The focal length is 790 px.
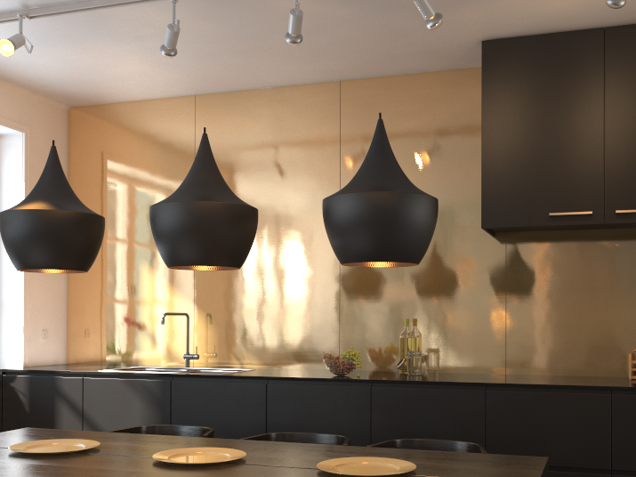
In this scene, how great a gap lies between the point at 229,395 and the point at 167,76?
6.97ft

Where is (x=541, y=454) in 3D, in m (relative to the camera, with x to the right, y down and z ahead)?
(1.15, 1.11, 3.93)

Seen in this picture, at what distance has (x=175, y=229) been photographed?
9.40 ft

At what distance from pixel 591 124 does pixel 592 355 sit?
4.41 feet

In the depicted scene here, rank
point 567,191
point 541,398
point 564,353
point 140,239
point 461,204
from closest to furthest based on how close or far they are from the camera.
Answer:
point 541,398, point 567,191, point 564,353, point 461,204, point 140,239

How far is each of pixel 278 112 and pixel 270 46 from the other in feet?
2.60

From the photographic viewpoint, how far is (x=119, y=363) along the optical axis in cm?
566

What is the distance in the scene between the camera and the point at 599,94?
4253 mm

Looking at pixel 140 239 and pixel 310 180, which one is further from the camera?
pixel 140 239

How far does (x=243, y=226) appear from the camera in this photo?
2928 mm

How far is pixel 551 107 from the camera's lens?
4333 mm

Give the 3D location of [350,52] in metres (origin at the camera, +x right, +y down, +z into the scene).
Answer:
(0.20, -1.09, 4.76)

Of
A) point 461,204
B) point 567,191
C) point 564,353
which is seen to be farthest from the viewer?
point 461,204

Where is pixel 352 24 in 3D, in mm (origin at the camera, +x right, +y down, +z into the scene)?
(187, -1131, 4311)

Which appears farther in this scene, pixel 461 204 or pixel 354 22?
pixel 461 204

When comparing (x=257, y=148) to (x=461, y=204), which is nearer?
(x=461, y=204)

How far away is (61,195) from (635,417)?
9.42 ft

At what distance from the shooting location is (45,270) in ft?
11.1

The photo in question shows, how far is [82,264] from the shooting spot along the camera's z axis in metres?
3.21

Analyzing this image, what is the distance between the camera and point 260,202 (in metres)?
5.40

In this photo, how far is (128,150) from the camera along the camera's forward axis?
19.0 feet

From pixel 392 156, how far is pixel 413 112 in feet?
7.81

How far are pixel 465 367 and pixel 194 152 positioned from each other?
240 centimetres
